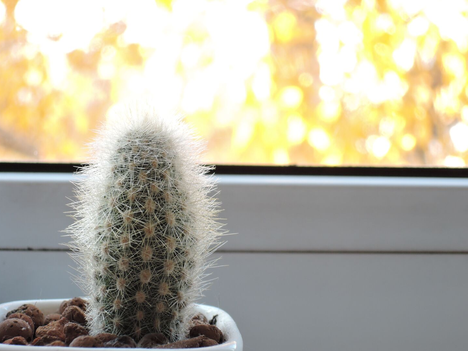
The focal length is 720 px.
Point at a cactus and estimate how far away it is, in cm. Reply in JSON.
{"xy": [144, 226], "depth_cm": 20.2}
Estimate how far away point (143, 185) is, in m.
0.20
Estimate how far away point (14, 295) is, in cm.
27.6
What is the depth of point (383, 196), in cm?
27.6
